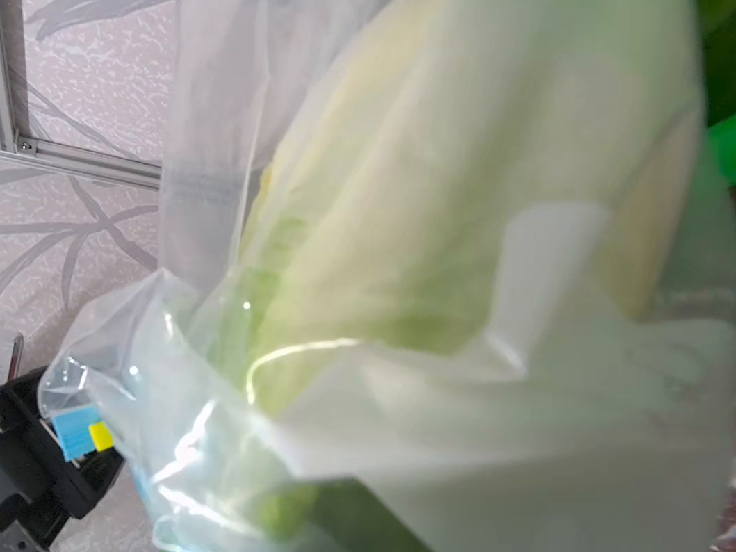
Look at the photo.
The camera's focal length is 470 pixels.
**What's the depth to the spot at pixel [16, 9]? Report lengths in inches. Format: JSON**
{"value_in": 19.4}

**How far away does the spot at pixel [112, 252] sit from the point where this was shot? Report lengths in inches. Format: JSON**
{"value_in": 29.1}

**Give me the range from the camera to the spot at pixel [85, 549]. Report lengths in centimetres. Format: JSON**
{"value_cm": 60.0}

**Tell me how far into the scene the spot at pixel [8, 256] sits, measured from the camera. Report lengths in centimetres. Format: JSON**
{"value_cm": 64.0}

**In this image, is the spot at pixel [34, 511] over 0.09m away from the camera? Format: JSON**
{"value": true}

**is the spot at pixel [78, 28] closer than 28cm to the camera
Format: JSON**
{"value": false}

